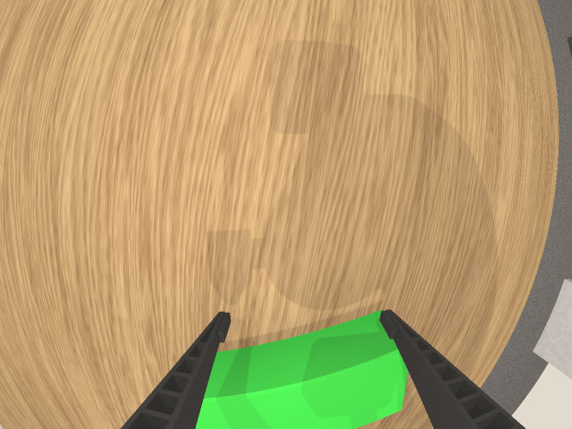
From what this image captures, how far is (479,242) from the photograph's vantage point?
134mm

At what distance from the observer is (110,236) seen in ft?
0.326

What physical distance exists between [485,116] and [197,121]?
170mm

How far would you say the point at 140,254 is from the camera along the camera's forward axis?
103 millimetres

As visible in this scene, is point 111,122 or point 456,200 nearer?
point 111,122

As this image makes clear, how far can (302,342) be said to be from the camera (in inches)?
4.55

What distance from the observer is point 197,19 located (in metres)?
0.087

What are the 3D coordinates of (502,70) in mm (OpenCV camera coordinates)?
(161, -107, 115)

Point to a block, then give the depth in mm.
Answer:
(308, 381), 90 mm

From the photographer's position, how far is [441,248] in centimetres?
12.8

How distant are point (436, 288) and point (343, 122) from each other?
0.373 feet

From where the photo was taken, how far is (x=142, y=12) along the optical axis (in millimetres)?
81

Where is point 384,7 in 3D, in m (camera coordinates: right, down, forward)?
(0.054, -0.113, 0.098)

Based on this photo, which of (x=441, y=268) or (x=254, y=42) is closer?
(x=254, y=42)

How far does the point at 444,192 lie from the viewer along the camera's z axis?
4.78 inches

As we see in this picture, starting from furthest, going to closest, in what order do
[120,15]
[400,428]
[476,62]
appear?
1. [400,428]
2. [476,62]
3. [120,15]

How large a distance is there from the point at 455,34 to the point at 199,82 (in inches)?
6.19

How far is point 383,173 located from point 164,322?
0.133 m
